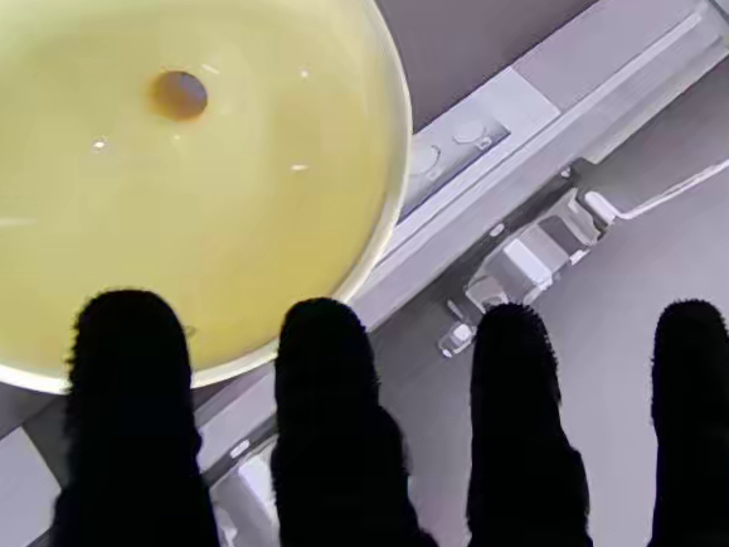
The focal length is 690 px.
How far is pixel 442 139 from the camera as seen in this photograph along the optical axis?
1.665ft

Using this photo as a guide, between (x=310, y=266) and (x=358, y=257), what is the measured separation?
17mm

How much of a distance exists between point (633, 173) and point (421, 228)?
0.161m

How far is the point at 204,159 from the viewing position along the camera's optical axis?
0.216 metres

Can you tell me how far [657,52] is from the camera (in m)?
0.504

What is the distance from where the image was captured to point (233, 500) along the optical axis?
17.35 inches

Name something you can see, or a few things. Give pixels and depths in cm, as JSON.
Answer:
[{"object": "funnel", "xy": [53, 92], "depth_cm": 19.7}]

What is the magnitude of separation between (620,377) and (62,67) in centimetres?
36.4

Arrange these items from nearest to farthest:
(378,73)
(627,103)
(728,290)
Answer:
1. (378,73)
2. (728,290)
3. (627,103)

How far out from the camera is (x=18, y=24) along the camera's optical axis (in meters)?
0.181

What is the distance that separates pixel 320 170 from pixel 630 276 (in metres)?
0.325

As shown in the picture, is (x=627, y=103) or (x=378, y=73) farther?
(x=627, y=103)

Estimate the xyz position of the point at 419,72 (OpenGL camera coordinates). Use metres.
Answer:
(0.035, 0.122, -0.414)

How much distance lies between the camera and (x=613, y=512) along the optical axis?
1.352 ft

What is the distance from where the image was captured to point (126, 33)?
0.197m

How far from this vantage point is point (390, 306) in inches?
18.49

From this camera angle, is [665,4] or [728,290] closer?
[728,290]

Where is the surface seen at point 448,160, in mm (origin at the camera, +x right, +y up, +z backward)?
(64, 83, -501)
